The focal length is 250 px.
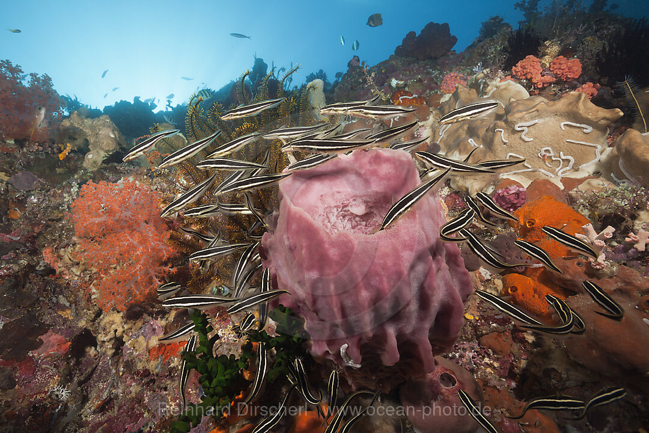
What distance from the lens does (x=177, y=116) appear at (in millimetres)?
20297

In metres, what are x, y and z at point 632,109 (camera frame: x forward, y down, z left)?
(5.69, -2.45, -7.08)

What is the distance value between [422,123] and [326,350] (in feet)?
24.4

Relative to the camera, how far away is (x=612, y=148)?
184 inches

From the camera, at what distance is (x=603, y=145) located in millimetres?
4812

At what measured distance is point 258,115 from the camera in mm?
4988

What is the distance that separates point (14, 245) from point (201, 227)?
17.8 ft

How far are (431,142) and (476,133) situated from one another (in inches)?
47.4

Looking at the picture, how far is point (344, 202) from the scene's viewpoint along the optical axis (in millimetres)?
2438

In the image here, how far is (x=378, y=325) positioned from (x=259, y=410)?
190cm

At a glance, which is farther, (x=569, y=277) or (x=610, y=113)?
(x=610, y=113)

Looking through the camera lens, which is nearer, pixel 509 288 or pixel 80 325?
pixel 509 288

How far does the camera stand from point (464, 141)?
6.07 m

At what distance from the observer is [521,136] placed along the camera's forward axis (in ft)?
17.1

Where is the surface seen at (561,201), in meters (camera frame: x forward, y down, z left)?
(4.24, -0.26, -4.06)

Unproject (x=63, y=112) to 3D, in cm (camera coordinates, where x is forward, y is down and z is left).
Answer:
(1173, -494, 1235)

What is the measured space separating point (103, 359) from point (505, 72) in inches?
556

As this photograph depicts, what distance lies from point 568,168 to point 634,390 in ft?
14.5

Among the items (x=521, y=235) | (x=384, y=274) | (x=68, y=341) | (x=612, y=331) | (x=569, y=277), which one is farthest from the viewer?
(x=68, y=341)

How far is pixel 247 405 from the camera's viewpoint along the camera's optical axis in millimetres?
2684

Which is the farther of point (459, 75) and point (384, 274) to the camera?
point (459, 75)

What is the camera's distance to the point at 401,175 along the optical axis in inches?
88.0

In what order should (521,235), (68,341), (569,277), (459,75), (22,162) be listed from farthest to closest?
(459,75)
(22,162)
(68,341)
(521,235)
(569,277)
